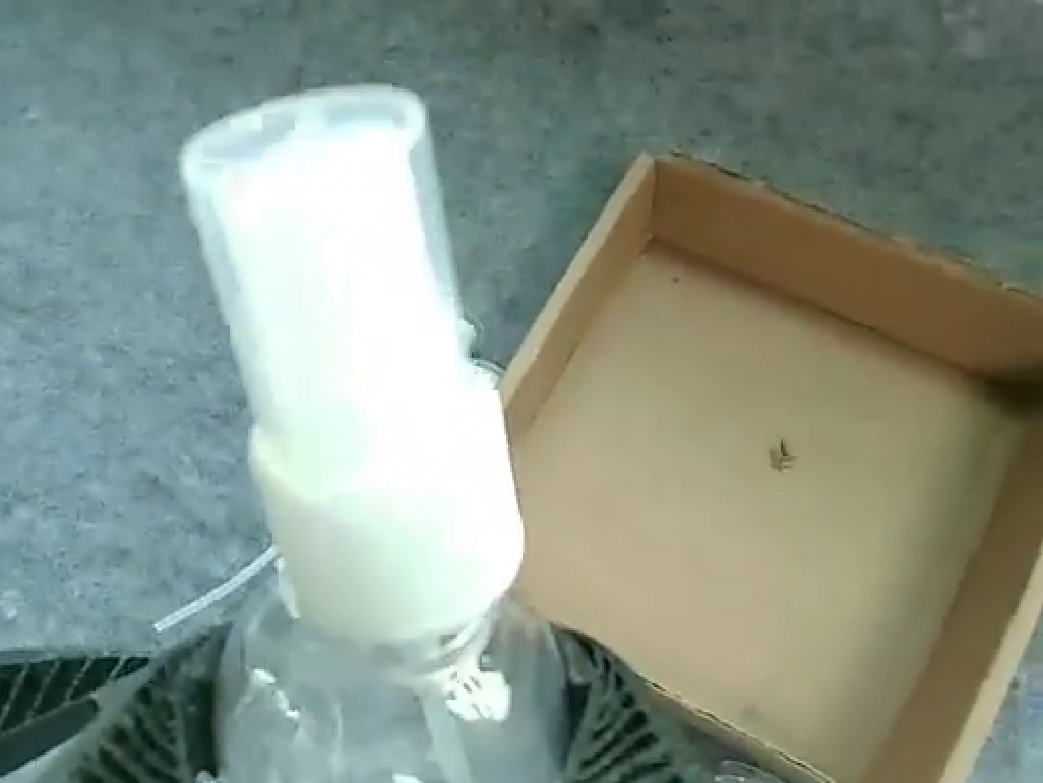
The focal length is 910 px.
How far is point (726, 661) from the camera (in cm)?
27.4
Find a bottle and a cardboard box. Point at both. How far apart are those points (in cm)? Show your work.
Bottle: pixel (395, 723), depth ~ 10.2 cm
Cardboard box: pixel (773, 407), depth ~ 29.9 cm
Gap across the image ~ 13.0 cm
Depth gap = 29.9 - 10.2 = 19.7 cm
Distance = sqrt(gap across the image**2 + depth gap**2) = sqrt(13.0**2 + 19.7**2) = 23.6 cm
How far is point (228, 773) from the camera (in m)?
0.106
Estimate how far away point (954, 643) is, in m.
0.256
